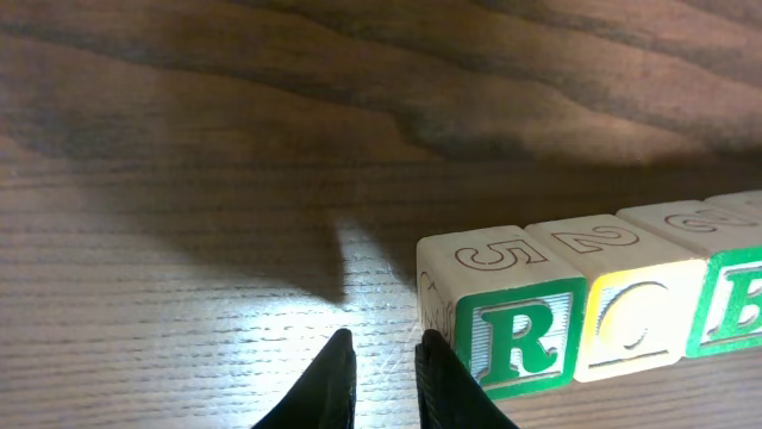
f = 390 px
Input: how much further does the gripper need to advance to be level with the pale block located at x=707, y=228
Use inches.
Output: ~0.7 inches.
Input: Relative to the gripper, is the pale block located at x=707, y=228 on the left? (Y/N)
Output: N.
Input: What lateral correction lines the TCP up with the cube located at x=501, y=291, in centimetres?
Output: 2.6 centimetres right.
